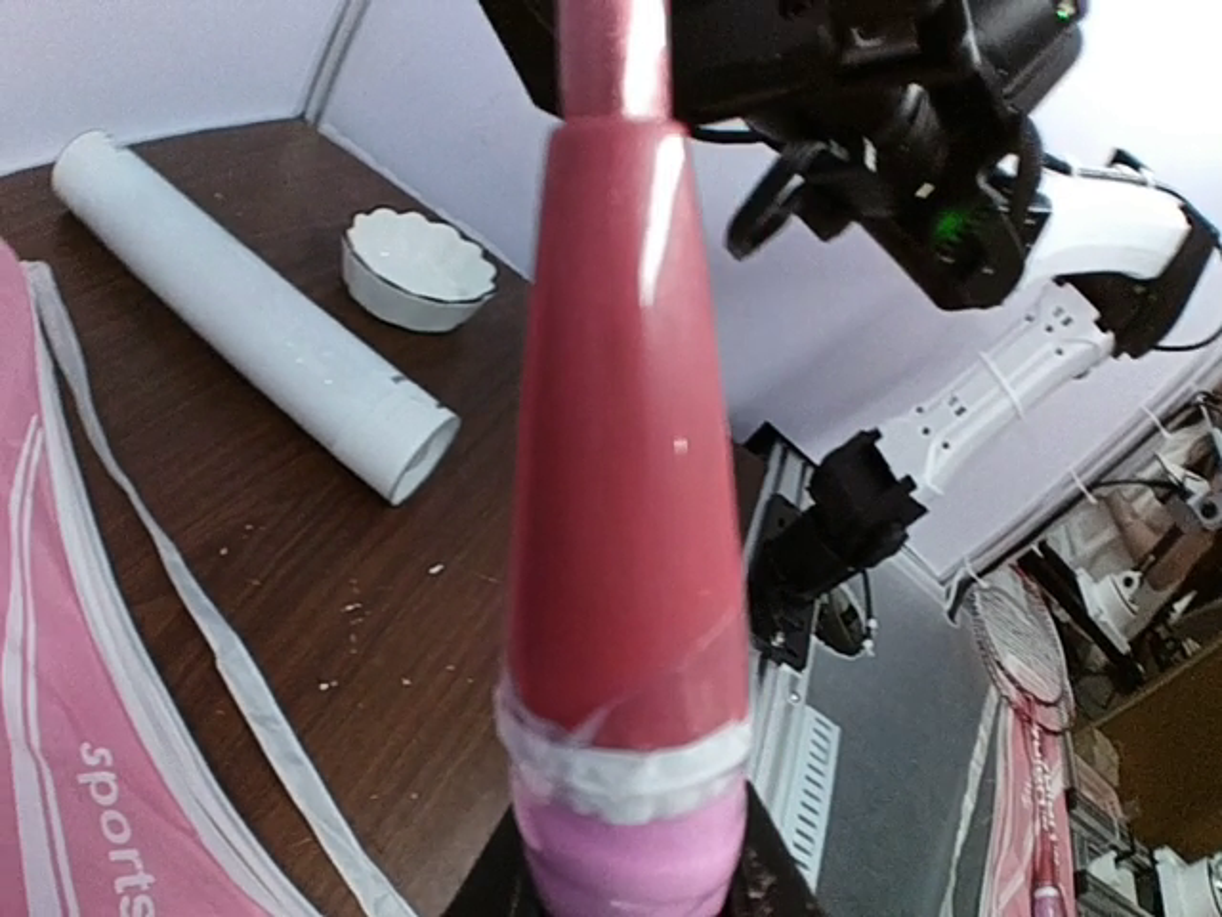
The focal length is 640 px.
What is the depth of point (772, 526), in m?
0.586
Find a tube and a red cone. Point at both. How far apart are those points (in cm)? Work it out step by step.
Tube: at (249, 318), depth ≈ 33.7 cm
Red cone: at (621, 478), depth ≈ 4.6 cm
Difference across the image ≈ 24.9 cm
Depth difference = 33.7 - 4.6 = 29.1 cm
Straight-line distance = sqrt(difference across the image^2 + depth difference^2) = sqrt(24.9^2 + 29.1^2) = 38.3 cm
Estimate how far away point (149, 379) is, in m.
0.323
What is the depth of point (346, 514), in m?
0.353
